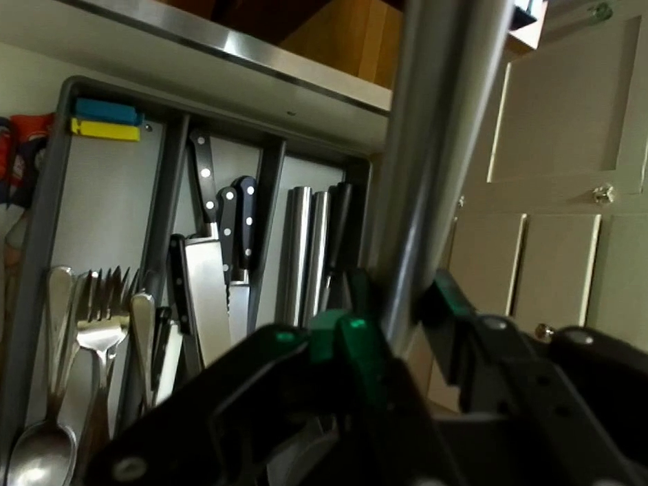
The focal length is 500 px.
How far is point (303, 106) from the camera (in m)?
0.476
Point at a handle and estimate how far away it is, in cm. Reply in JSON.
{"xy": [202, 173], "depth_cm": 52.7}
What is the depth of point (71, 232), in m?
0.496
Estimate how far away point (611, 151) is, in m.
0.925
